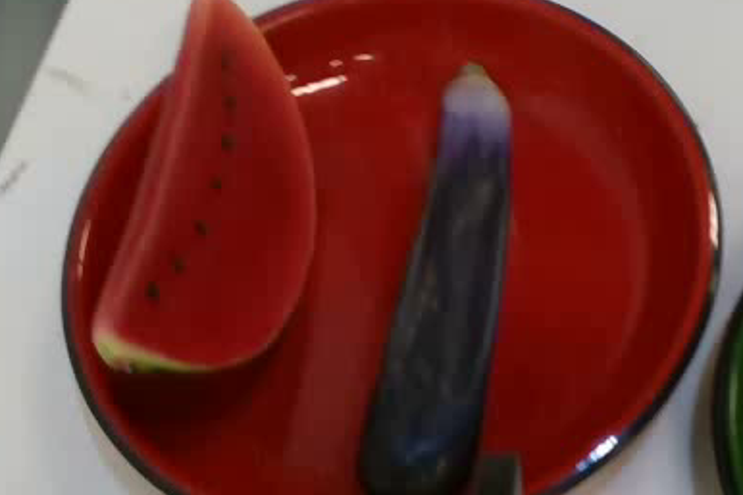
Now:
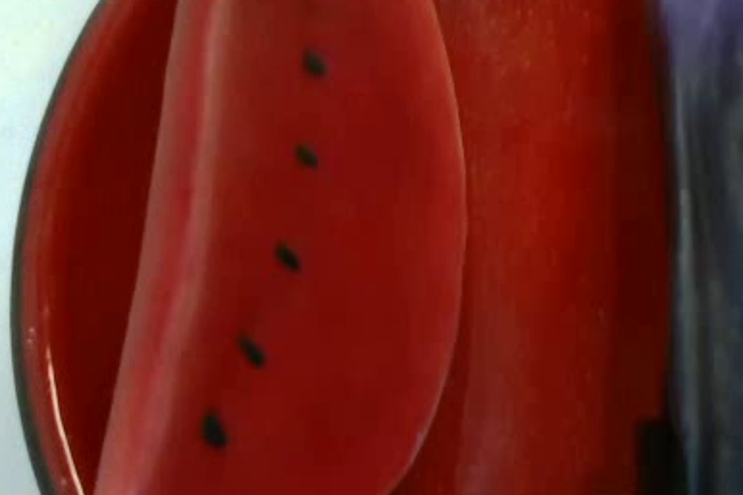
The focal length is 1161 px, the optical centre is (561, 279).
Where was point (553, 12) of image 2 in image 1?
[378, 140]
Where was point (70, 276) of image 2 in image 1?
[96, 247]
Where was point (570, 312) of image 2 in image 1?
[362, 294]
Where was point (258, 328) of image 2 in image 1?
[181, 256]
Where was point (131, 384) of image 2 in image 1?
[118, 266]
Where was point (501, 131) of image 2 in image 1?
[340, 200]
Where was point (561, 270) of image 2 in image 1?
[361, 272]
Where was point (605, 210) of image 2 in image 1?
[390, 243]
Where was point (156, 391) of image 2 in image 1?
[129, 269]
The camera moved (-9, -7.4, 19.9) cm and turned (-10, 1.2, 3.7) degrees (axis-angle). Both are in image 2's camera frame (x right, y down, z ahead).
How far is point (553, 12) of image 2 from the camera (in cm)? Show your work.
Match in image 1: (378, 140)
Lens distortion: small
With the camera's turn undone = (378, 140) rotated by (10, -1.2, -3.7) degrees = (330, -59)
Disparity in x = 330 - 553 = -223 px
Pixels from centre = 330 - 561 = -231 px
Depth = (focal length · move right - pixels from centre · move ahead) / disparity = (1161 · (-9) - (-231) · 19.9) / (-223) = (-10449 - (-4596.9)) / (-223) = -5852.1 / (-223) = 26.2 cm
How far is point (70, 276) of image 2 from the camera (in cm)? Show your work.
Match in image 1: (96, 247)
Lens distortion: small
With the camera's turn undone = (96, 247) rotated by (10, -1.2, -3.7) degrees = (51, 72)
Disparity in y = 72 - 276 = -204 px
Pixels from centre = 72 - 279 = -207 px
Depth = (focal length · move down - pixels from centre · move ahead) / disparity = (1161 · (-7.4) - (-207) · 19.9) / (-204) = (-8591.4 - (-4119.3)) / (-204) = -4472.1 / (-204) = 21.9 cm
